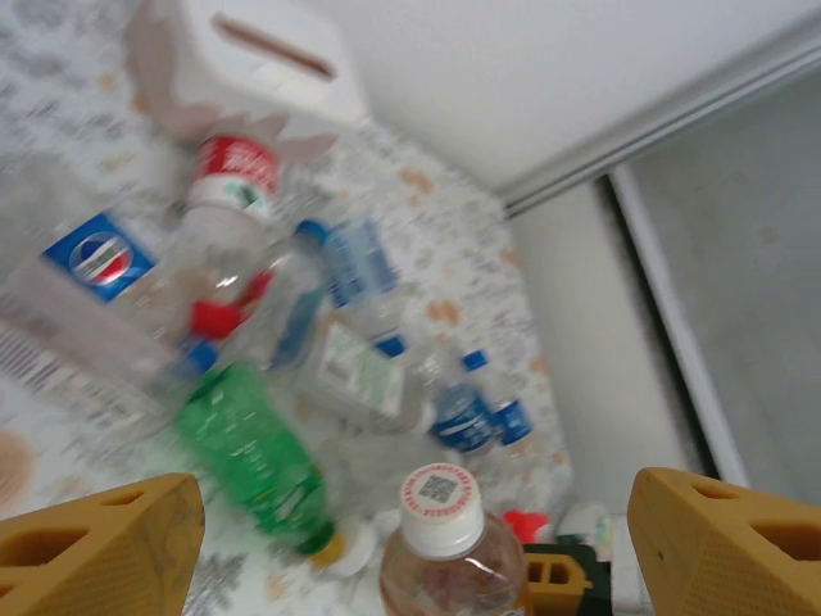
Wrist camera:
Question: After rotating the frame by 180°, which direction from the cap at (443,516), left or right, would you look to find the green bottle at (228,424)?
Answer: right

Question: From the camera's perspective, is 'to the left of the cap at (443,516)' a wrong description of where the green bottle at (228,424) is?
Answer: no

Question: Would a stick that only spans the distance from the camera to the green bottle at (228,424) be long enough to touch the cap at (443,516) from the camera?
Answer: yes

